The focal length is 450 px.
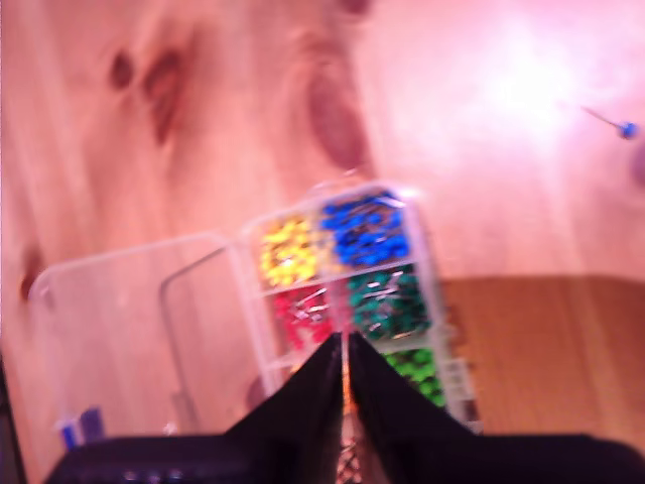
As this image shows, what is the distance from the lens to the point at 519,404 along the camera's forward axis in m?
0.143

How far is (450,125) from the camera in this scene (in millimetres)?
143

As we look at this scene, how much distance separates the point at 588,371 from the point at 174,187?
165mm

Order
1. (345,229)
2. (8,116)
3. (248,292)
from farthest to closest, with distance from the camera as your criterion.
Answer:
(8,116) > (248,292) > (345,229)

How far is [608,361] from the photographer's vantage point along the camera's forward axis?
0.432 feet

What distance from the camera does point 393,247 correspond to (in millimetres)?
145

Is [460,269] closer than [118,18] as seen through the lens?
Yes

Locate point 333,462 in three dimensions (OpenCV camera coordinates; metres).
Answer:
(0.001, 0.052, 0.110)

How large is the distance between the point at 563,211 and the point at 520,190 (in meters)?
0.013

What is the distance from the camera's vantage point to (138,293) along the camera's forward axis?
0.209 meters

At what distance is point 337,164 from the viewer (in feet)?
0.527

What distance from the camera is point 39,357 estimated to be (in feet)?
0.803

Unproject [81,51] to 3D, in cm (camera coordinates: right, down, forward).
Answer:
(-11.3, -8.9, 20.9)

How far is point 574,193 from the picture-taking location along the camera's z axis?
0.131 m

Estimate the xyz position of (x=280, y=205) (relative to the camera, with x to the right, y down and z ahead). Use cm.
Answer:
(-1.8, -1.6, 17.2)

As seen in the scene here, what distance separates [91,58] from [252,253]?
4.88 inches

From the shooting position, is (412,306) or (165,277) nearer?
(412,306)

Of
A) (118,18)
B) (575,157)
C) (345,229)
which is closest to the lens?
(575,157)

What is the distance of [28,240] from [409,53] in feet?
0.696

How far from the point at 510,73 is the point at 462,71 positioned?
0.014 meters

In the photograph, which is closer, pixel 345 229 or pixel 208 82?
pixel 345 229

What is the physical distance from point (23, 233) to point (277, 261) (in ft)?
0.529

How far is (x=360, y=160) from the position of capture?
0.515 ft
